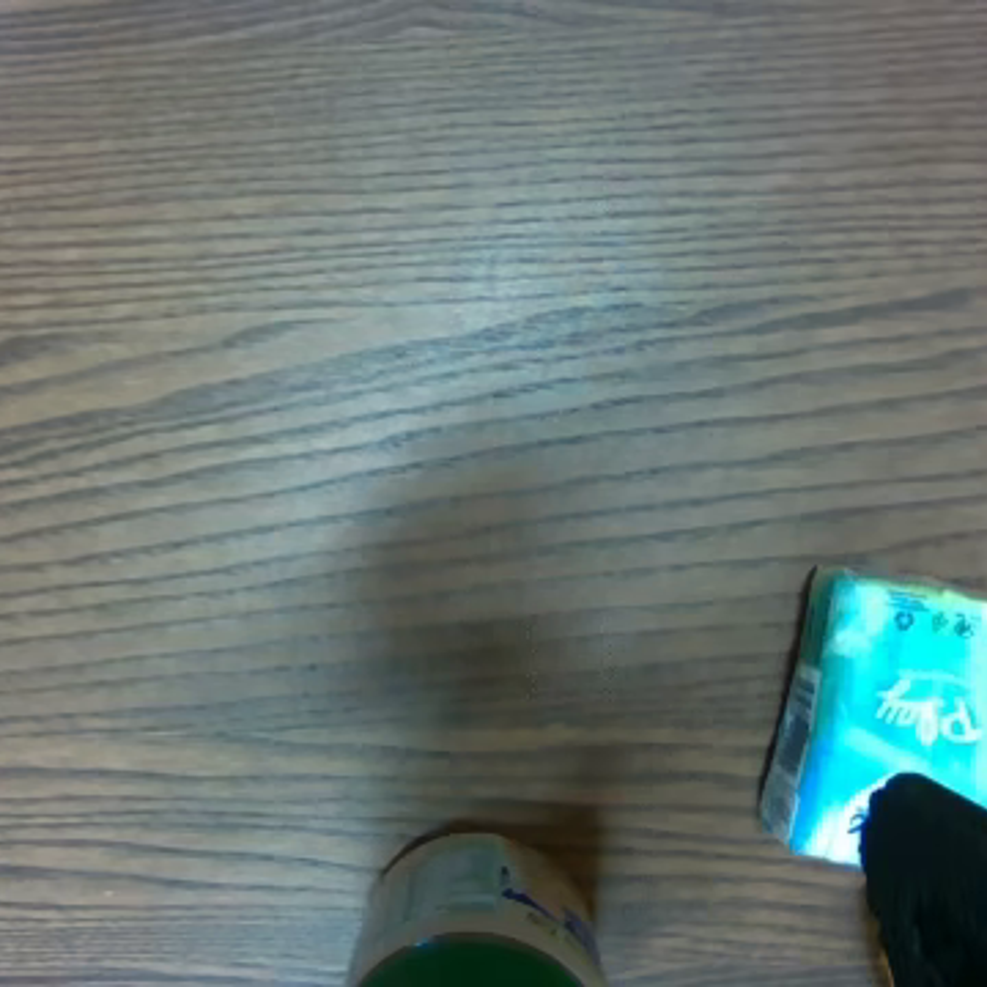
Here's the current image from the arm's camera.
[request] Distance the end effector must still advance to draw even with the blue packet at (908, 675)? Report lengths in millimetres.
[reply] 112 mm
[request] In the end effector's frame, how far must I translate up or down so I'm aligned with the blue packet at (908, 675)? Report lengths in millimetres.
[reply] 64 mm down
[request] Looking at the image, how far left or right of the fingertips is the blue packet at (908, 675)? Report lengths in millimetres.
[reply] 117 mm right
